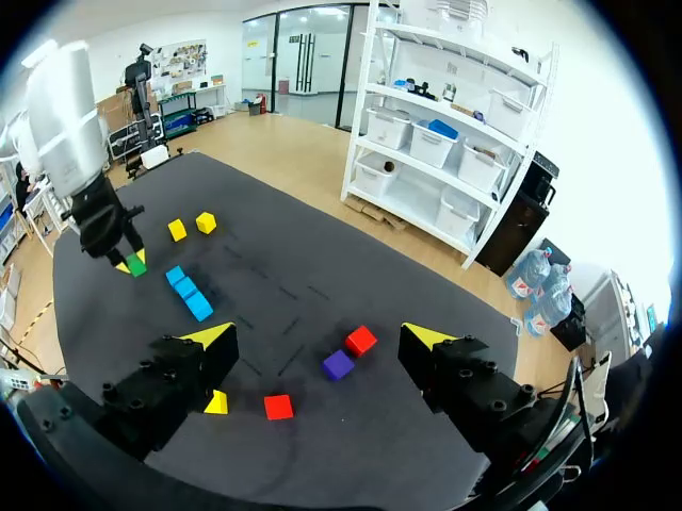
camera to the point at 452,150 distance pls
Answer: 1.308 metres
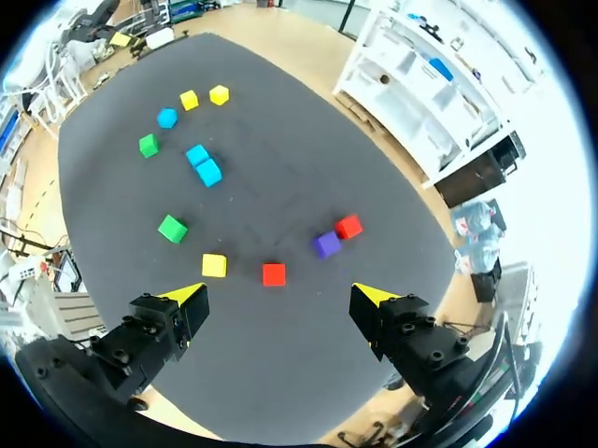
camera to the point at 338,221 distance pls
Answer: 0.337 metres
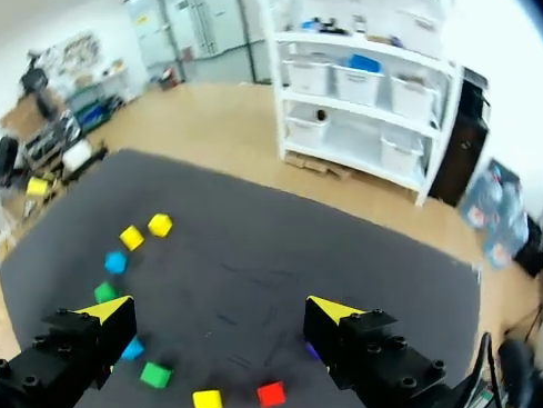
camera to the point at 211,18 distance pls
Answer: 2.532 metres
